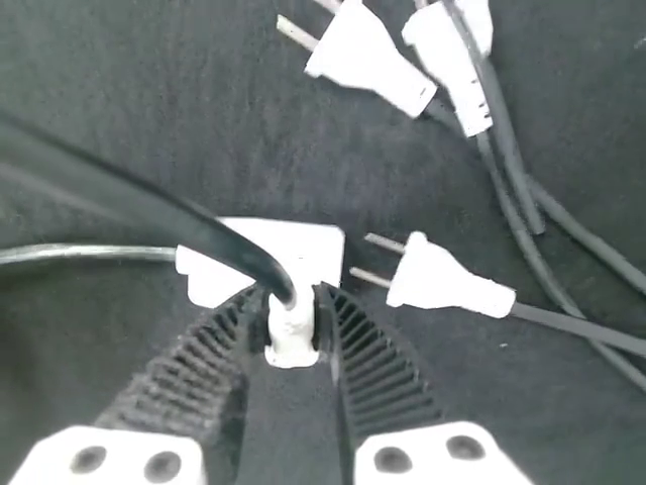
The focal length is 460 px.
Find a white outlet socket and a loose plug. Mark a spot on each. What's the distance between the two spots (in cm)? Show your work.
White outlet socket: at (311, 248), depth ≈ 14.7 cm
Loose plug: at (434, 278), depth ≈ 15.1 cm
Offset in the image plane ≈ 4.2 cm
Depth offset = 15.1 - 14.7 = 0.4 cm
Straight-line distance = sqrt(offset in the image plane^2 + depth offset^2) = sqrt(4.2^2 + 0.4^2) = 4.2 cm
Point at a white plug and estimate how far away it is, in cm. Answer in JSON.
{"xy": [291, 338], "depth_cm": 11.9}
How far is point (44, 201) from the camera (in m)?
0.170
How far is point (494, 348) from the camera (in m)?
0.156
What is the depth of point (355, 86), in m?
0.142
